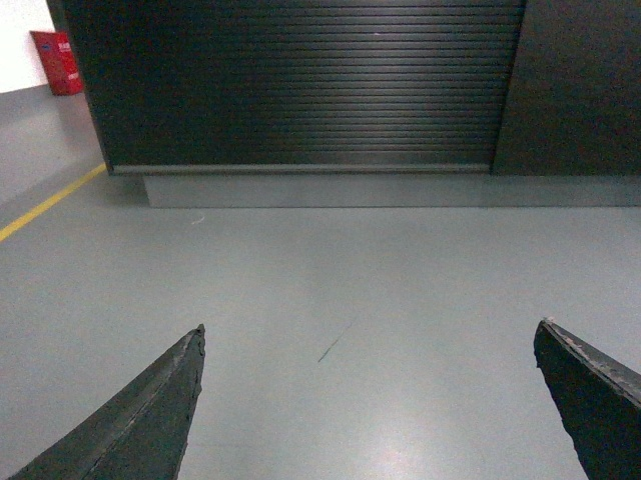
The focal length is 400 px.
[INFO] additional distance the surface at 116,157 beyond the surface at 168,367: 1.4 metres
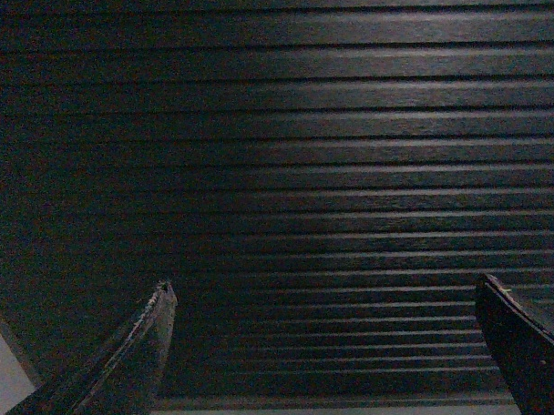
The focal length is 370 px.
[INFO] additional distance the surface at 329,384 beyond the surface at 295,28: 0.2 metres
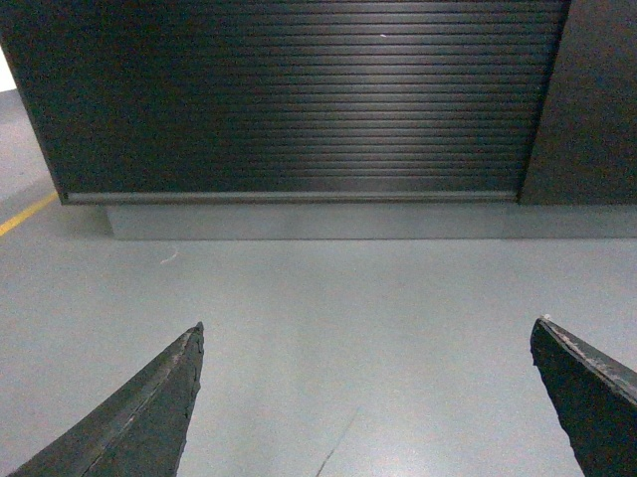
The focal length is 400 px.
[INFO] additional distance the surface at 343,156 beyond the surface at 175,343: 1.0 metres
